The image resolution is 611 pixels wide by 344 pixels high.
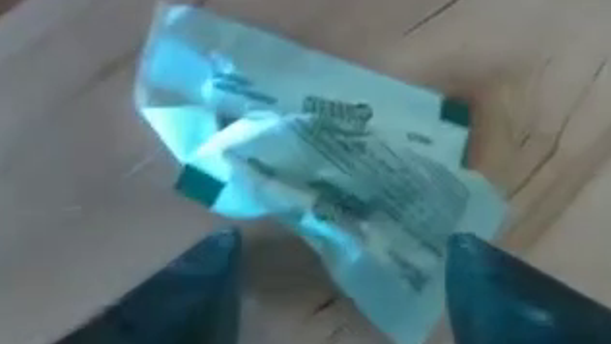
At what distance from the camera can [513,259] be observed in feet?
0.310

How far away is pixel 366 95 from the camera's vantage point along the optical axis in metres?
0.114

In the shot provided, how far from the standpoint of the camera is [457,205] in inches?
4.62

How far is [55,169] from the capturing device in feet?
0.332

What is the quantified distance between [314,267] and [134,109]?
4.2 centimetres

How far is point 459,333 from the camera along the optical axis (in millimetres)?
100

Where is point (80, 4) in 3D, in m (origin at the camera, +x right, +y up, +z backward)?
(-0.037, 0.028, -0.102)

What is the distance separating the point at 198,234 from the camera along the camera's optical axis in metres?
0.108

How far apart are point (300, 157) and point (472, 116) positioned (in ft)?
0.144

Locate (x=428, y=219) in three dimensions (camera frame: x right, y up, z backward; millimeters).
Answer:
(22, -8, -113)

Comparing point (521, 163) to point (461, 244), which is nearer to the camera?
point (461, 244)

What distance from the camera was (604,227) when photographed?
0.443 feet

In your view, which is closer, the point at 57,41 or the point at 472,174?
the point at 57,41

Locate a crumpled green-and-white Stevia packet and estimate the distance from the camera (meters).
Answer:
(320, 171), 0.100 meters

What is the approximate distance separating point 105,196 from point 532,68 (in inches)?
3.47

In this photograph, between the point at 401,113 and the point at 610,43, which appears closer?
the point at 401,113

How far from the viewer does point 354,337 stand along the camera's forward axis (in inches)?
4.61

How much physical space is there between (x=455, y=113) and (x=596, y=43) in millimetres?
39
